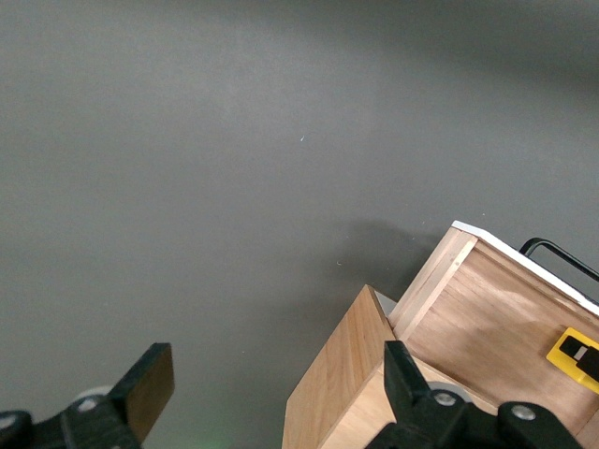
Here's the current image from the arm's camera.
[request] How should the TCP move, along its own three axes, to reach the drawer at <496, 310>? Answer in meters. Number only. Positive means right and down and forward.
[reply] (0.256, 0.067, 0.288)
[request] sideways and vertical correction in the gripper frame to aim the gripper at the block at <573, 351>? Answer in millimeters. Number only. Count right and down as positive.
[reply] (339, 111)
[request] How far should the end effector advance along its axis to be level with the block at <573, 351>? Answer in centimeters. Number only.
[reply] 26.5
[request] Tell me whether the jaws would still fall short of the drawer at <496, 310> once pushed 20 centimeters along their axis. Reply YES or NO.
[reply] YES
